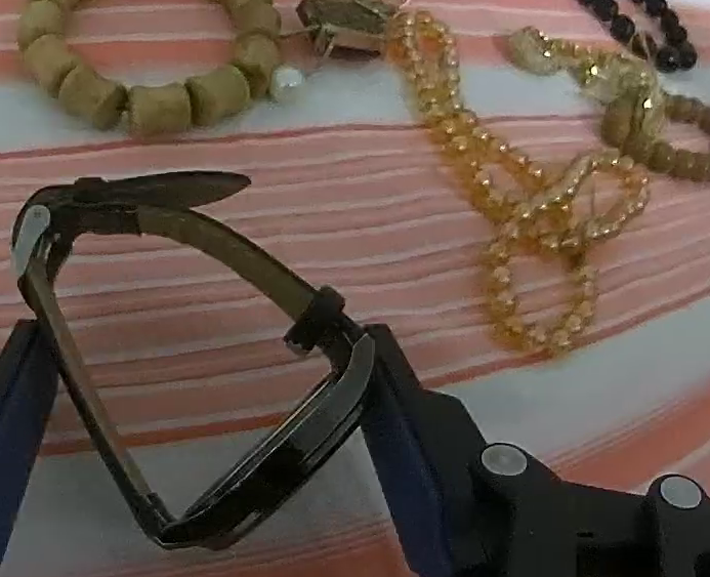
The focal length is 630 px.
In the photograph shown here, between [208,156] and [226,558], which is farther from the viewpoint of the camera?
[208,156]

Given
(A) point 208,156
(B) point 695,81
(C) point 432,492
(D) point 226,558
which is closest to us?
(C) point 432,492

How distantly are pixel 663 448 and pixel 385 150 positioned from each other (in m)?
0.121

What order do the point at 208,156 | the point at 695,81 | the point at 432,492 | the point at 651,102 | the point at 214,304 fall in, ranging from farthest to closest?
the point at 695,81
the point at 651,102
the point at 208,156
the point at 214,304
the point at 432,492

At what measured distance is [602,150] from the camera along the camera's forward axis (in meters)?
0.217

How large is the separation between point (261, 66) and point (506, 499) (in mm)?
140

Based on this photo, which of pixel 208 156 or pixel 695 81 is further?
pixel 695 81

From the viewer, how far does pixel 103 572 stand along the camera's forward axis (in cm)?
10.7

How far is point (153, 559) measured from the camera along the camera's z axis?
112 millimetres

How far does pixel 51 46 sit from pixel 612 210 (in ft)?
0.608

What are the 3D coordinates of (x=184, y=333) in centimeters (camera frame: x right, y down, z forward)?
(-3.7, 1.1, 13.8)

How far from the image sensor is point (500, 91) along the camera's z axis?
218mm

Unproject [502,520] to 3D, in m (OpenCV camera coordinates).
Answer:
(0.020, 0.030, 0.078)

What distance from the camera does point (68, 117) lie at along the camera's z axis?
0.516 ft

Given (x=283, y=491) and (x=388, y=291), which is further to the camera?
(x=388, y=291)

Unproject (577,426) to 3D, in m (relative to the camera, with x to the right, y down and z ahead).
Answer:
(0.059, 0.037, 0.156)

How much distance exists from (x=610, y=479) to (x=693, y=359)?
0.055 metres

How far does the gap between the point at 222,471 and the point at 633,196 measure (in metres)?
0.165

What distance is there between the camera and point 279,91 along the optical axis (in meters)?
0.180

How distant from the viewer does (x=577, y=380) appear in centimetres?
16.3

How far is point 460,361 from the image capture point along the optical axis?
15.6cm

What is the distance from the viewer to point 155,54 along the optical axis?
178mm

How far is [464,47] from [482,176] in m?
0.068
